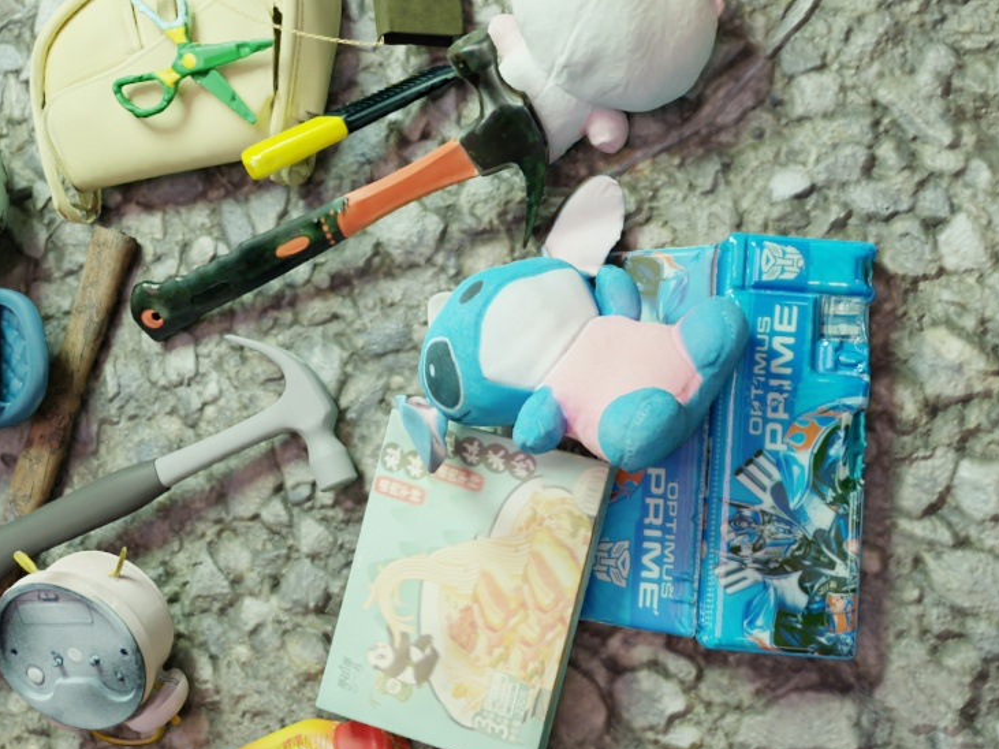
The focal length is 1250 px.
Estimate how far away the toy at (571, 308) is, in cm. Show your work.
Opposite edges: (398, 412), (746, 321)
Physical span across the view: about 21.0 cm
Span in the image = sqrt((746 - 398)^2 + (412 - 321)^2) = 360 px
Distance = focal length * physical span / span in the image = 1250 * 21.0 / 360 = 72.9 cm
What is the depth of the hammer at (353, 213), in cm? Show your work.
Opposite edges: (139, 326), (535, 110)
Physical span across the view: about 30.2 cm
Span in the image = sqrt((535 - 139)^2 + (326 - 110)^2) = 451 px
Distance = focal length * physical span / span in the image = 1250 * 30.2 / 451 = 83.7 cm
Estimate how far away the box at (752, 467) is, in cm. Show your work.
Opposite edges: (744, 234), (717, 650)
Physical span across the view: about 24.9 cm
Span in the image = sqrt((744 - 717)^2 + (650 - 234)^2) = 417 px
Distance = focal length * physical span / span in the image = 1250 * 24.9 / 417 = 74.6 cm
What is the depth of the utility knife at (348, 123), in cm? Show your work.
Opposite edges: (244, 168), (457, 71)
Physical span across the view: about 15.7 cm
Span in the image = sqrt((457 - 244)^2 + (168 - 71)^2) = 234 px
Distance = focal length * physical span / span in the image = 1250 * 15.7 / 234 = 83.9 cm
